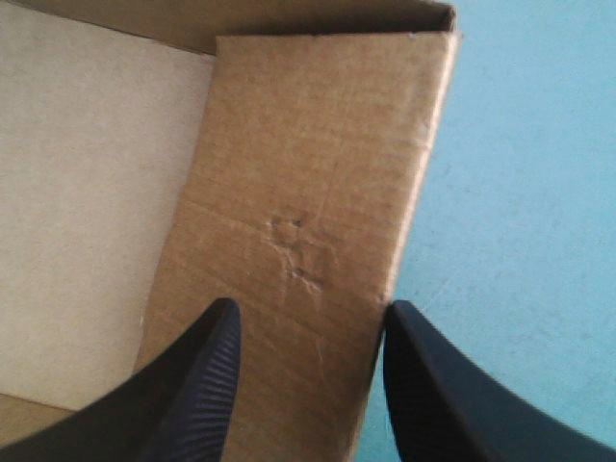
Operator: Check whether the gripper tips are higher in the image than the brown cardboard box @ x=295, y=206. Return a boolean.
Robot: False.
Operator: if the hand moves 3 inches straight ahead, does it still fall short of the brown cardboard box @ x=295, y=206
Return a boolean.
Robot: false
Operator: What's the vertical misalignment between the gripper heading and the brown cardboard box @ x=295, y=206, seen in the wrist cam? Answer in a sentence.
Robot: For the arm to point straight at the brown cardboard box @ x=295, y=206, its up/down shift in the gripper's own frame is 0.9 inches up.
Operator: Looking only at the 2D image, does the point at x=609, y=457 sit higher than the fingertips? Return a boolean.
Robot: False.
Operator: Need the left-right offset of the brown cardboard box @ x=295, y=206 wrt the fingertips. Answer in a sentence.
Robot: The side-to-side move that centers the gripper on the brown cardboard box @ x=295, y=206 is 0.2 inches left.
